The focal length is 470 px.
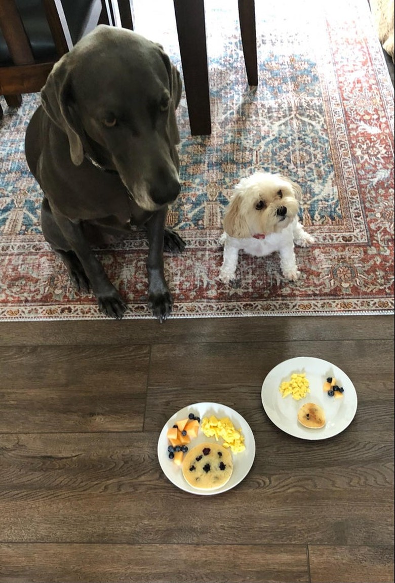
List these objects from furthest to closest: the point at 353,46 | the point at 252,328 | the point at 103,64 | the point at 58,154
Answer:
1. the point at 353,46
2. the point at 252,328
3. the point at 58,154
4. the point at 103,64

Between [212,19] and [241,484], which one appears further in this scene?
[212,19]

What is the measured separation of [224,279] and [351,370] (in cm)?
51

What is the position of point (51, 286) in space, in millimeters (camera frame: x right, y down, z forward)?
(-520, -17, 1685)

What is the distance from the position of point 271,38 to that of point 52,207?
1587mm

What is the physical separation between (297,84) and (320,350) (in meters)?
1.31

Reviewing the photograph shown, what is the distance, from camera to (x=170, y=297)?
1.59 meters

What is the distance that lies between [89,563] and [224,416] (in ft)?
1.69

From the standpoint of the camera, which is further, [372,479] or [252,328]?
[252,328]

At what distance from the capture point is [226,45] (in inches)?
92.0

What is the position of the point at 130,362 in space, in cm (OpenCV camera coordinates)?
(-21, 23, 152)

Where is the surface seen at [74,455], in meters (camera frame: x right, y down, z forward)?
(-0.36, 0.48, 1.38)

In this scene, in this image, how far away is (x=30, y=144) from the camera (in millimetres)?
1456

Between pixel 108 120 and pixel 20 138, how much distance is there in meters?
1.26

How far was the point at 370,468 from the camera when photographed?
49.3 inches

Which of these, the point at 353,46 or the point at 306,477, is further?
the point at 353,46

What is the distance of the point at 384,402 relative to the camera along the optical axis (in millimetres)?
1048

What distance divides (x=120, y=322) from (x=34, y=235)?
534 mm

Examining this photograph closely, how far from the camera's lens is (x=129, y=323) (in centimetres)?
159

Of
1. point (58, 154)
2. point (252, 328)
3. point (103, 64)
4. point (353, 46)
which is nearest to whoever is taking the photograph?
point (103, 64)

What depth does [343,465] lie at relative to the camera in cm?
128

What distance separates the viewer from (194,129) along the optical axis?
79.3 inches

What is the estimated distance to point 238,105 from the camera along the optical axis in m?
2.12
